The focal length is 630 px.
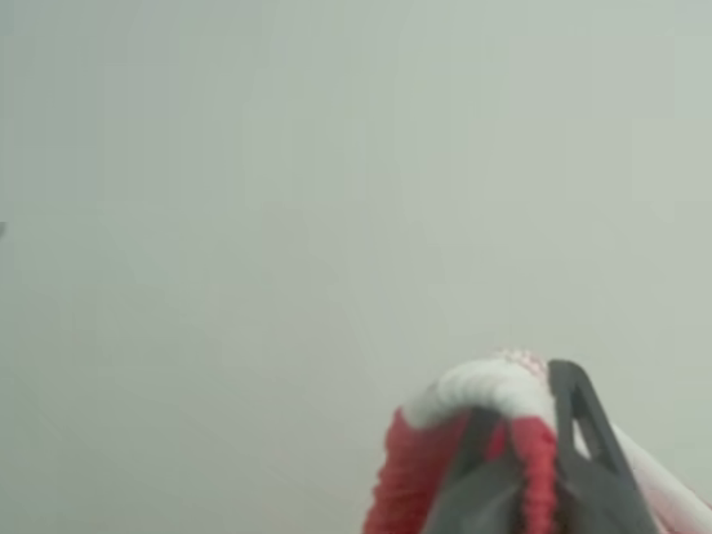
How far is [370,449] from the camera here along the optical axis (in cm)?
42.4

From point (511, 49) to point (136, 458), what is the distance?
1.024 ft

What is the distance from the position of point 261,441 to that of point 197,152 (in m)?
0.173

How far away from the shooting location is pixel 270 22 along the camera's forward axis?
32.8 cm

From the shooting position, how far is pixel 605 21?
14.26 inches

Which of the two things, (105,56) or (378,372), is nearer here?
(105,56)

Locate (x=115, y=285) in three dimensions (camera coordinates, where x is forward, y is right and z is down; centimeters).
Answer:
(35.1, -11.8, 1.1)

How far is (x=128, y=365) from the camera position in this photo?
36.4 cm

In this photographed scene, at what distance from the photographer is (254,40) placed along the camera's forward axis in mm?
329

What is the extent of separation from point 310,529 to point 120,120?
274mm

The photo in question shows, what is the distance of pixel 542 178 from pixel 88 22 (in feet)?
0.806

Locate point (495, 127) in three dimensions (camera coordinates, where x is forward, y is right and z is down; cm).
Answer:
(37.0, 8.1, -8.2)

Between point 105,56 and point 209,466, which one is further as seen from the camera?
point 209,466

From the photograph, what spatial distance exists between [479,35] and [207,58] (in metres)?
0.137

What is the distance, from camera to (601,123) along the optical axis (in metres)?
0.391

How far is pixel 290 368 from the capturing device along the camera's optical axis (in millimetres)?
391

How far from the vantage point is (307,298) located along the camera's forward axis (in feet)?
1.250

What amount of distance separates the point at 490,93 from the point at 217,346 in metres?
0.209

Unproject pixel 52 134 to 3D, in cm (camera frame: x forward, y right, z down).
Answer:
(32.6, -13.2, -5.7)

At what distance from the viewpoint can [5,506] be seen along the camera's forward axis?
14.34 inches
